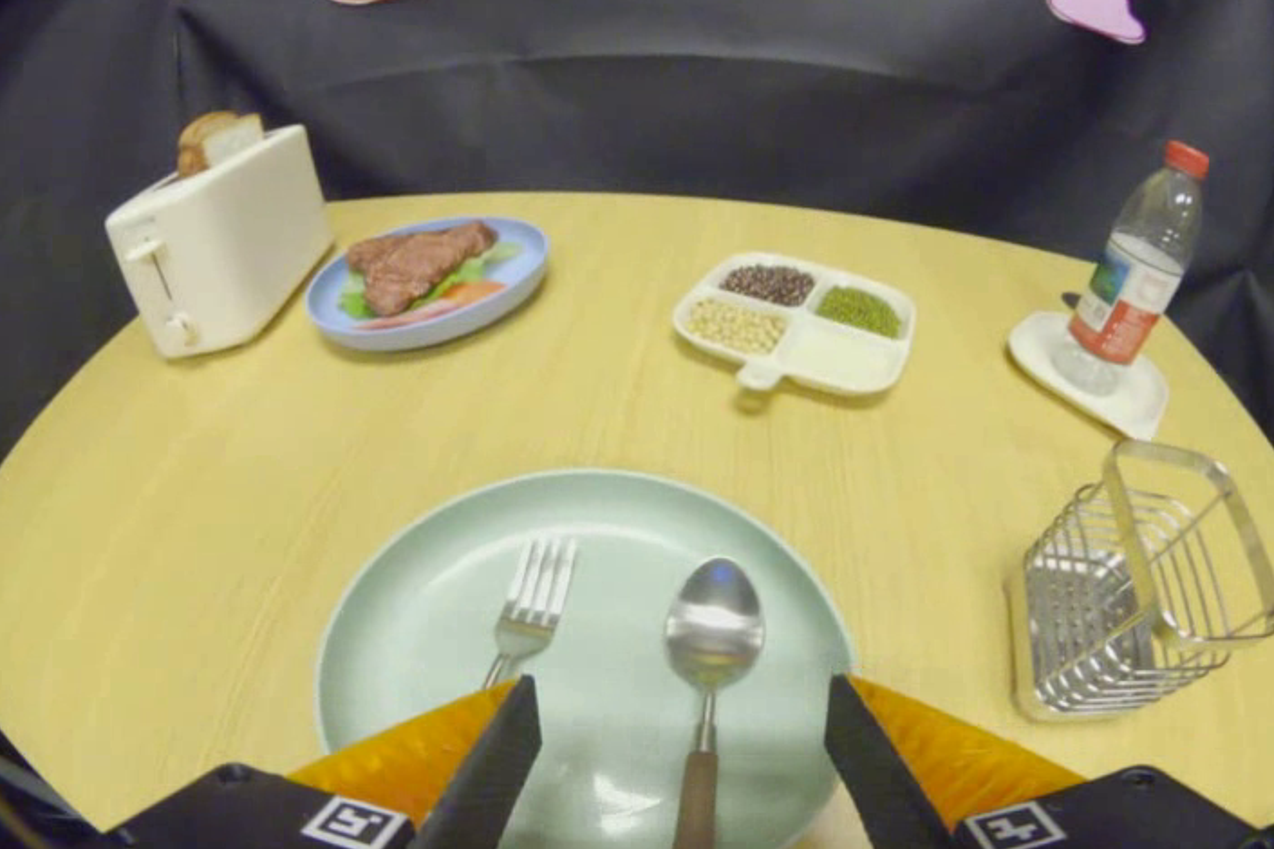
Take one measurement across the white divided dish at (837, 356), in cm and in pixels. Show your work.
Actual span ≈ 16.4 cm
Edge pixels: (682, 299), (906, 358)
Span in pixels = √((906 − 682)² + (358 − 299)²) = 232 px
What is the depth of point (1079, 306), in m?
0.37
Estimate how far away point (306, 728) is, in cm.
16.1
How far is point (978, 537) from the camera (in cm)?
27.1
